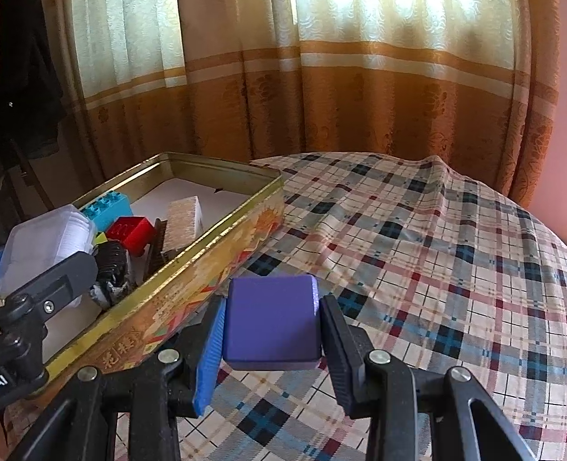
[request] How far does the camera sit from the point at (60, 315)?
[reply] 18.0 centimetres
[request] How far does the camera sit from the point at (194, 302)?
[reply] 19.5 centimetres
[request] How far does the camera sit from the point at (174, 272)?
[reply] 16.8 centimetres
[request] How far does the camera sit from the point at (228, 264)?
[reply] 22.2 centimetres
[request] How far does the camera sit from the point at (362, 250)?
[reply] 25.2 centimetres
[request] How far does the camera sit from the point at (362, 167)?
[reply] 37.8 centimetres
